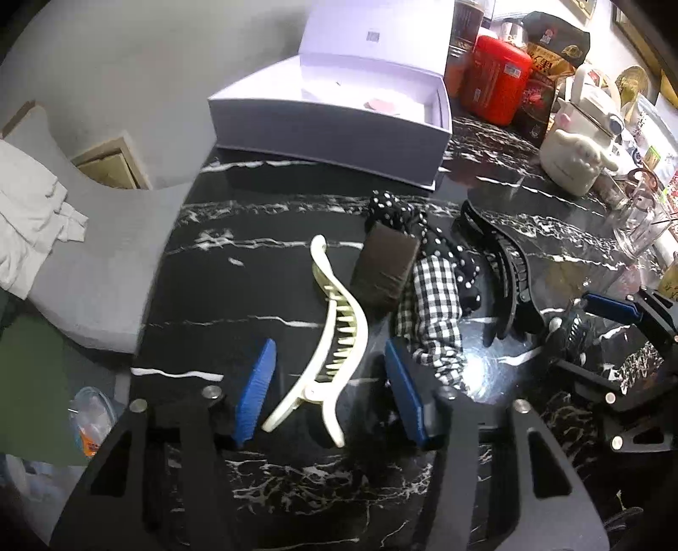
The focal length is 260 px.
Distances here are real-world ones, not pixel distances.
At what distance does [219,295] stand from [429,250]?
0.13 m

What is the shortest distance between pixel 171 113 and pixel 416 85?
594 mm

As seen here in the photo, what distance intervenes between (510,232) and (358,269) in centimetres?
16.3

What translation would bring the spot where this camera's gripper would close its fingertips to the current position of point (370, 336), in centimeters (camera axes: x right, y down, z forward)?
(2.2, 0.1, 1.0)

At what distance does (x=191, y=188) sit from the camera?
0.681ft

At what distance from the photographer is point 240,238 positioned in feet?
0.57

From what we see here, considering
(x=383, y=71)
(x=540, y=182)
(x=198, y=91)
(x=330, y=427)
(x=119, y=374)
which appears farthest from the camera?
(x=119, y=374)

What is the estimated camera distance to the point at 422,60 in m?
0.27

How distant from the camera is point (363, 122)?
0.18 metres

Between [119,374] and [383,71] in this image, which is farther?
[119,374]

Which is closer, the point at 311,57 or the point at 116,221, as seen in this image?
the point at 311,57

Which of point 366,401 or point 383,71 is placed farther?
point 383,71

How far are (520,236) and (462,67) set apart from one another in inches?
13.15

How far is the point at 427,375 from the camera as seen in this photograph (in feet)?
0.28

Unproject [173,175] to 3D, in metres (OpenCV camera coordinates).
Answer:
(-0.492, -0.302, 0.668)

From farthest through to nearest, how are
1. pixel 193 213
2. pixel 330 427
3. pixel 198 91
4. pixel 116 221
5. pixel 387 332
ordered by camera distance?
1. pixel 116 221
2. pixel 198 91
3. pixel 193 213
4. pixel 387 332
5. pixel 330 427

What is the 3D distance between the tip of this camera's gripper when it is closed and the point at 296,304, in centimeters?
3.2

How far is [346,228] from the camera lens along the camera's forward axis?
18.2 cm

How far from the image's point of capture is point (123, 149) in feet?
1.75

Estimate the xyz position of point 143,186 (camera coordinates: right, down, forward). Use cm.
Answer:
(-62.0, -28.2, 66.6)

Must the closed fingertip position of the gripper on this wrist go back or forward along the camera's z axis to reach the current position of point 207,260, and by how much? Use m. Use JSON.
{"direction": "forward", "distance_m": 0.034}

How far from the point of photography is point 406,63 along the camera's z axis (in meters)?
0.28

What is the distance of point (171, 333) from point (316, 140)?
0.19 meters

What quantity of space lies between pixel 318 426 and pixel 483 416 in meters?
0.08

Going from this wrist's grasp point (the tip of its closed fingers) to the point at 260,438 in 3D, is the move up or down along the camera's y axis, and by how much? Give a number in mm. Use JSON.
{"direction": "down", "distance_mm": 50}

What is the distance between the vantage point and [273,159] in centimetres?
22.6

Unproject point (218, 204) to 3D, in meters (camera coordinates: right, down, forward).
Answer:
(-0.091, -0.055, 0.194)
